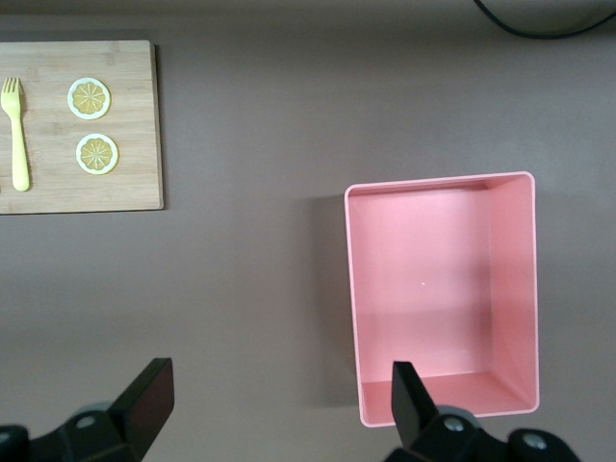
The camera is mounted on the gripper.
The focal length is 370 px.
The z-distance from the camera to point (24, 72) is 520mm.
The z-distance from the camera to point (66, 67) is 522mm.
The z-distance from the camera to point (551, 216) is 571mm.
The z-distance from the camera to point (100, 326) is 568mm.
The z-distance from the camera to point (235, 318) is 572mm.
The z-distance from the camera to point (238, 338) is 575mm.
